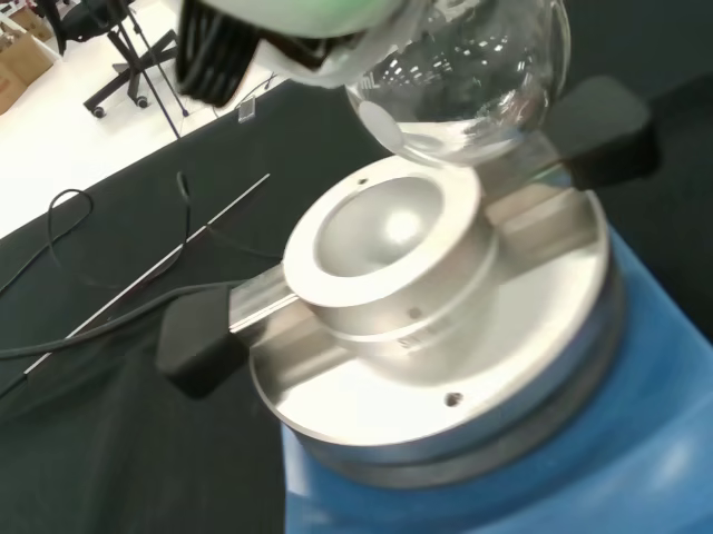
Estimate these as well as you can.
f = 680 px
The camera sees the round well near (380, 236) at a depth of 245mm.
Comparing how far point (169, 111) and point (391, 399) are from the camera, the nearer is point (391, 399).
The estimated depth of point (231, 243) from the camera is 524mm.
